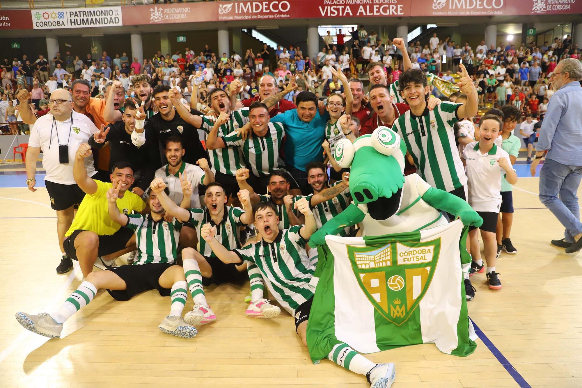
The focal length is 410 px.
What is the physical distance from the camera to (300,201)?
10.8 feet

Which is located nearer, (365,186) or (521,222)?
(365,186)

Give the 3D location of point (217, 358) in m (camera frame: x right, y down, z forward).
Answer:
(-0.53, 1.19, 2.97)

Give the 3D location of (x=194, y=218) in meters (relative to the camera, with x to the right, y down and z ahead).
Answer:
(-0.96, 0.24, 4.09)

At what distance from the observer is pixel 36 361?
9.77 feet

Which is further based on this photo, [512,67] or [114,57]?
[114,57]

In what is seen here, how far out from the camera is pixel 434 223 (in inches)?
124

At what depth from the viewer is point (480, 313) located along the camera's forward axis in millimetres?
3502

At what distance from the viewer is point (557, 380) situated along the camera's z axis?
258cm

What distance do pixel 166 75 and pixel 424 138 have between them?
16.3 metres

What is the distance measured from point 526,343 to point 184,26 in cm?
2056

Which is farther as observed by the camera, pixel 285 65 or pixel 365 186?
pixel 285 65

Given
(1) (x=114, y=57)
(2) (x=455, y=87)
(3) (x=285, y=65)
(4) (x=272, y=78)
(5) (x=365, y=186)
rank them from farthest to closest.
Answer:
1. (1) (x=114, y=57)
2. (3) (x=285, y=65)
3. (4) (x=272, y=78)
4. (2) (x=455, y=87)
5. (5) (x=365, y=186)

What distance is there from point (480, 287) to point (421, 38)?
21065mm

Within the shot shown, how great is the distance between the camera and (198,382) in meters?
2.70

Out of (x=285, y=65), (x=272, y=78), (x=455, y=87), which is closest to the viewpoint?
(x=455, y=87)

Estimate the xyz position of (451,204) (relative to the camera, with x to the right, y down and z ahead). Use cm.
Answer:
(119, 8, 305)

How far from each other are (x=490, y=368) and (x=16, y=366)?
327 cm

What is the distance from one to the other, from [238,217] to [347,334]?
1672 millimetres

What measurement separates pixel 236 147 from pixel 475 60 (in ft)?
56.7

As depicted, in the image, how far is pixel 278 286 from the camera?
11.7 ft

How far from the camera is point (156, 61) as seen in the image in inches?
767

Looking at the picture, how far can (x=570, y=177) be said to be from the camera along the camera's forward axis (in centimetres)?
460
